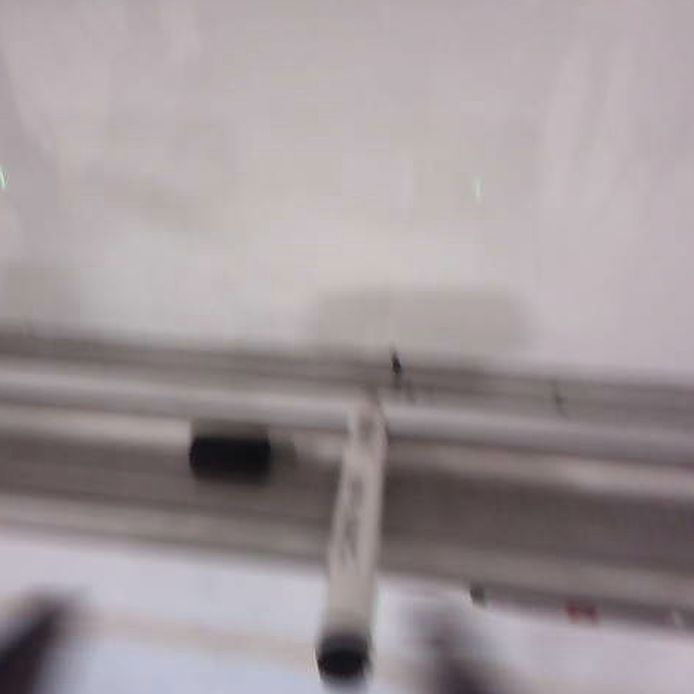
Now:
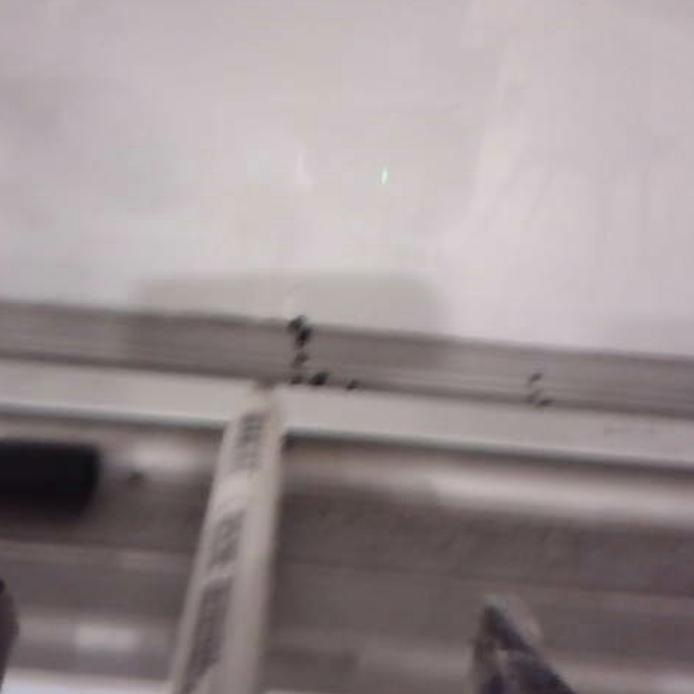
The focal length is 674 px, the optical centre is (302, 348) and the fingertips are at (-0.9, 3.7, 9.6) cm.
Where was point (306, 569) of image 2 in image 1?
[405, 520]
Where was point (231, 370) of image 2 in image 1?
[352, 390]
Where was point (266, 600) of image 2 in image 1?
[381, 531]
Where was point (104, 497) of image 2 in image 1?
[276, 475]
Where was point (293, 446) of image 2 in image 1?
[392, 442]
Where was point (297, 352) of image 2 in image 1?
[395, 379]
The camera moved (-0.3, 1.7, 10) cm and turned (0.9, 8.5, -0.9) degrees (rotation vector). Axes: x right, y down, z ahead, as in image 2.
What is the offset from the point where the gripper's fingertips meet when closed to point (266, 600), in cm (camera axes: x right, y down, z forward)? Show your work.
In image 1: (381, 531)
Lens distortion: small
With the camera's turn undone = (381, 531) rotated by (-0.9, -8.5, 0.9) degrees = (278, 542)
Disparity in y = 542 - 600 = -58 px
Pixels from centre = 542 - 348 = 194 px
Depth = (focal length * move down - pixels from centre * move ahead) / disparity = (674 * 1.7 - 194 * 10) / (-58) = (1145.8 - 1940) / (-58) = -794.2 / (-58) = 13.7 cm
Right of the camera = (x - centre x) * depth / focal length = (266 - 302) * 13.7 / 674 = -0.7 cm
Down from the camera = (y - centre y) * depth / focal length = (600 - 348) * 13.7 / 674 = 5.1 cm
Offset = (right, down, depth) - fingertips = (-0.7, 5.1, 13.7) - (-0.9, 3.7, 9.6) = (0.2, 1.4, 4.1) cm
Between the fingers? no
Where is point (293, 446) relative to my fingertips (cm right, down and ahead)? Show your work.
In image 1: (392, 442)
Lens distortion: small
With the camera's turn undone = (392, 442) rotated by (-0.9, -8.5, 0.9) degrees = (290, 453)
Disparity in y = 453 - 446 = 7 px, too small to triangulate
Depth by eye: about 18.5 cm
Right of the camera = (x - centre x) * depth / focal length = (293 - 302) * 18.5 / 674 = -0.2 cm
Down from the camera = (y - centre y) * depth / focal length = (446 - 348) * 18.5 / 674 = 2.7 cm
Offset = (right, down, depth) - fingertips = (-0.2, 2.7, 18.5) - (-0.9, 3.7, 9.6) = (0.7, -1.0, 8.9) cm
Between the fingers? no
